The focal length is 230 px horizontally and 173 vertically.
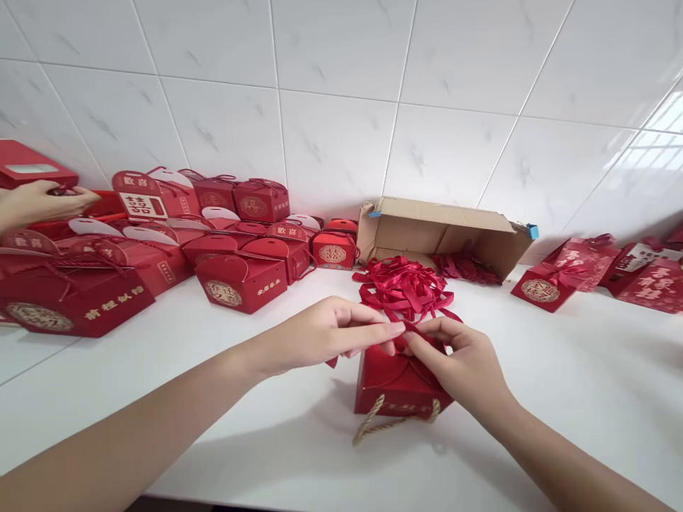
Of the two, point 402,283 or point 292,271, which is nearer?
point 402,283

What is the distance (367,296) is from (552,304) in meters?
0.387

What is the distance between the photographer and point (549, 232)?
1.791 feet

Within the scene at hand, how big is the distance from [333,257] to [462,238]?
14.11 inches

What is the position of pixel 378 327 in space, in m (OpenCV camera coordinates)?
(0.029, 0.073, 0.171)

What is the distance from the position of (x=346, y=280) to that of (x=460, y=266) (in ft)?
0.949

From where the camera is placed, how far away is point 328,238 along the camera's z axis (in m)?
0.510

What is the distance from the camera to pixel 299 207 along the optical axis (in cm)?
65.7

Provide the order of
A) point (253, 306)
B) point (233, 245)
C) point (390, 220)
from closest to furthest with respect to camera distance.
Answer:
point (253, 306) → point (233, 245) → point (390, 220)

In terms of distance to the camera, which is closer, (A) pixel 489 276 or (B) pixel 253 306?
(B) pixel 253 306

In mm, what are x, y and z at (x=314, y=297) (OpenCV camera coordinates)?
(-48, 106, 442)

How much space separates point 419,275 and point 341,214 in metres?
0.337

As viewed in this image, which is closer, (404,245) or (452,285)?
(452,285)

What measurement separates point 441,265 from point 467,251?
0.405 feet

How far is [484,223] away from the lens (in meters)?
0.426

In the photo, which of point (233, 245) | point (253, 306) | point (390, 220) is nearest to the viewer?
point (253, 306)

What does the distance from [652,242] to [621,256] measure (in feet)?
0.226

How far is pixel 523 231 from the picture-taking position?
0.428 metres

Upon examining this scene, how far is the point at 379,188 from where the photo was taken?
0.573 m

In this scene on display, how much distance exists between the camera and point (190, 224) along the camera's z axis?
20.74 inches

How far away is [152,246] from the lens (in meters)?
0.427

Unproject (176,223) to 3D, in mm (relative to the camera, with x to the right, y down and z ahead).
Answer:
(-335, -91, 529)

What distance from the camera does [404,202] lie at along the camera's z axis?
507mm
